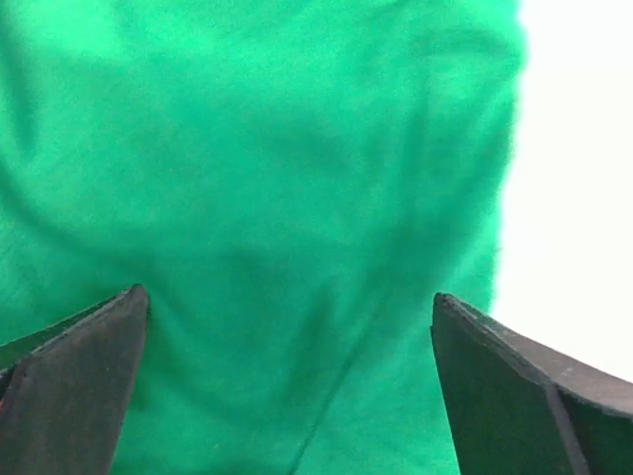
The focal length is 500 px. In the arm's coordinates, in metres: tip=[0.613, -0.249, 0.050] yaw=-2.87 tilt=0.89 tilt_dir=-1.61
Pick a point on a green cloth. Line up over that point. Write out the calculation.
Green cloth: pixel (263, 136)
Going straight down, the gripper lands at: (266, 290)
Error right in the picture ≈ -0.003 m
Error up in the picture ≈ 0.052 m
Picture right, in the arm's axes = (cos(yaw), sin(yaw)) = (cos(-2.87), sin(-2.87)) = (-0.963, -0.268)
Picture up, in the arm's axes = (-sin(yaw), cos(yaw)) = (0.268, -0.963)
Move = error right · picture right + error up · picture up = -0.003 · (-0.963, -0.268) + 0.052 · (0.268, -0.963) = (0.017, -0.049) m
New position = tip + move = (0.613, -0.249) + (0.017, -0.049) = (0.630, -0.298) m
Distance to move = √(0.017² + (-0.049)²) = 0.052 m
Lined up before moving (within 0.02 m)? 0.052 ≥ 0.02, so no
